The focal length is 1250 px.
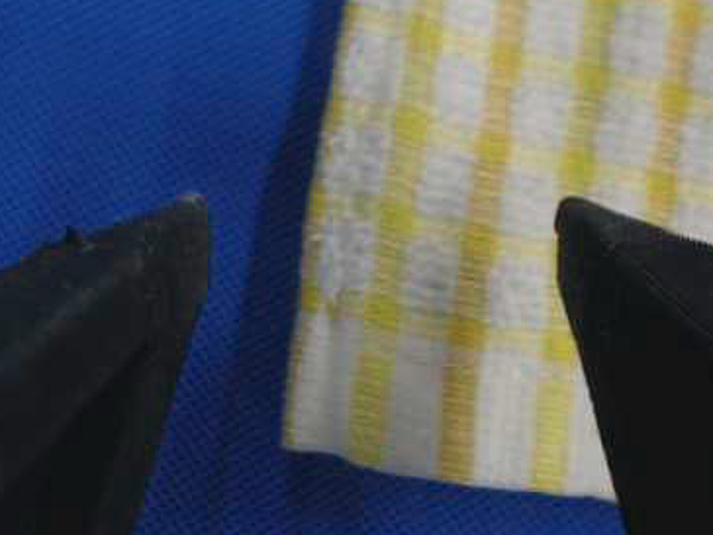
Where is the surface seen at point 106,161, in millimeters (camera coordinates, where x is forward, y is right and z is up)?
(176, -35, 15)

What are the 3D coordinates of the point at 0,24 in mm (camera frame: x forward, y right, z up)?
(176, -50, 34)

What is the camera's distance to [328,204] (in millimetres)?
168

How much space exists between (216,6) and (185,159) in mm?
23

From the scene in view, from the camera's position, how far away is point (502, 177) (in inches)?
6.67

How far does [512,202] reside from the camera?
16.9 cm

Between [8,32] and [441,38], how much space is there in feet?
0.201

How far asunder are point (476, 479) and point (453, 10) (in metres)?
0.064

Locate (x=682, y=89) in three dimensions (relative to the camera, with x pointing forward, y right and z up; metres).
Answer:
(0.173, 0.046, 0.025)

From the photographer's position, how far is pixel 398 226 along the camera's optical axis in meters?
0.167

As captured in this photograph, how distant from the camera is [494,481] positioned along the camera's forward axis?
6.51 inches

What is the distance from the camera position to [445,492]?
178 mm

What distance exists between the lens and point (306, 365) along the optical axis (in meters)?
0.167

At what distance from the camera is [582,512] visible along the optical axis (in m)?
0.180

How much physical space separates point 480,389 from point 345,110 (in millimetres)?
42

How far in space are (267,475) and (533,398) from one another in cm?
3.9

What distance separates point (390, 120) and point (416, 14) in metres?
0.016

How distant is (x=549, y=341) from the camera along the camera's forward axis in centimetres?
16.9
